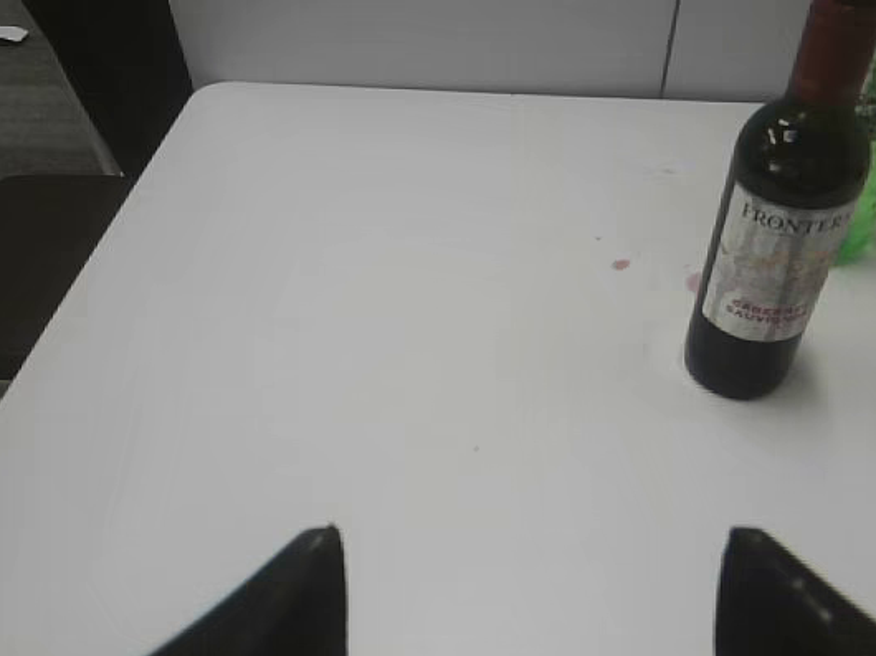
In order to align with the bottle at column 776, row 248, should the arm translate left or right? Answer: right
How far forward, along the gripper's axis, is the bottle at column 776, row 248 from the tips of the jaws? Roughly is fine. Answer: Around 0.27 meters to go.
